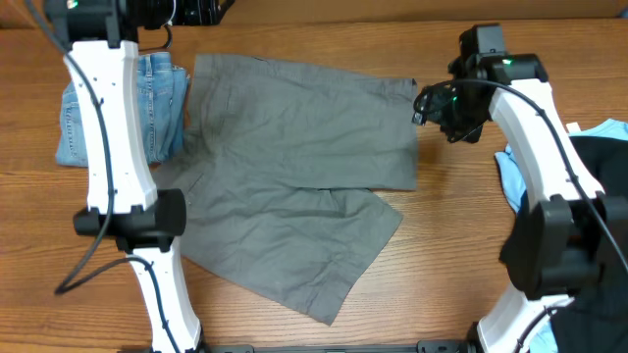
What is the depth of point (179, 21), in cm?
60.0
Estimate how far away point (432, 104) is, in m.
0.747
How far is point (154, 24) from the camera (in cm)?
56.7
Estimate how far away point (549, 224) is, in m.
0.444
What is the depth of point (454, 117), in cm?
72.4
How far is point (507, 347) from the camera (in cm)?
63.6
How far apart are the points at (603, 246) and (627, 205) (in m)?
0.047
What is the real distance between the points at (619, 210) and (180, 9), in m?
0.560
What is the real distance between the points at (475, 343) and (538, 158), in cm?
34.8
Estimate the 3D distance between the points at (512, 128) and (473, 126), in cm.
21.1
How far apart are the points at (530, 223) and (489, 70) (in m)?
0.215
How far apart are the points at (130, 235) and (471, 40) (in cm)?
55.4
